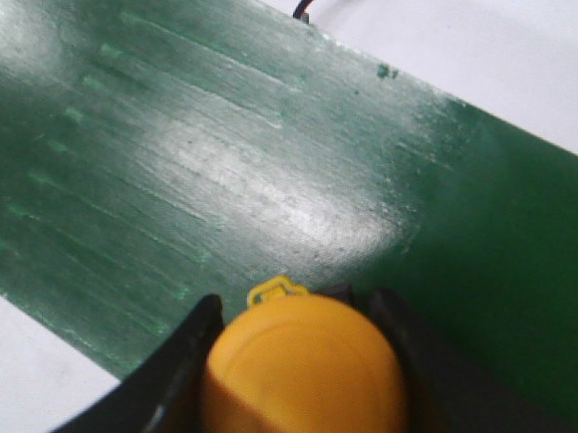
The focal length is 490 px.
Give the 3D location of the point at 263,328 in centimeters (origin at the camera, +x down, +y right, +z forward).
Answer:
(2.0, -0.5, 8.9)

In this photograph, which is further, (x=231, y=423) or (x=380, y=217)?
(x=380, y=217)

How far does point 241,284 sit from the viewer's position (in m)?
0.176

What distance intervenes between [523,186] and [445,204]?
0.083ft

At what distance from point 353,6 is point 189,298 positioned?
6.80 inches

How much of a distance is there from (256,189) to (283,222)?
0.016 meters

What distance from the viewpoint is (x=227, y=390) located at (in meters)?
0.078

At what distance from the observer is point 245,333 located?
0.093 meters

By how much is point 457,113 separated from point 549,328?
0.076 metres

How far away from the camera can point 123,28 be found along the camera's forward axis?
0.192 metres

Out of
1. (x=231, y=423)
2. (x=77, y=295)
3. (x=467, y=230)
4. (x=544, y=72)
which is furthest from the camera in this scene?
(x=544, y=72)

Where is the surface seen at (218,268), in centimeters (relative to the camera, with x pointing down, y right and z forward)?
(1.9, -2.5, 17.8)

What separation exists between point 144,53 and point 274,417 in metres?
0.158

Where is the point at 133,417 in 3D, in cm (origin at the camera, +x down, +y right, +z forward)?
(2.7, -2.1, 6.8)

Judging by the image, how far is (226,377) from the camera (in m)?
0.081

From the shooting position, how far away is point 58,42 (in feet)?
0.645

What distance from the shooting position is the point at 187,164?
183mm

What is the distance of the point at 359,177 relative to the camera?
172mm

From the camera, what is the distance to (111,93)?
19.1 cm

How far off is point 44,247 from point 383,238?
12.7cm

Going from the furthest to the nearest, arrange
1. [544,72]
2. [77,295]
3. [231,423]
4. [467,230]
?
[544,72], [77,295], [467,230], [231,423]

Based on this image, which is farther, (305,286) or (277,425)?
(305,286)

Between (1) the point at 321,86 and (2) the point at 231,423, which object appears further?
(1) the point at 321,86
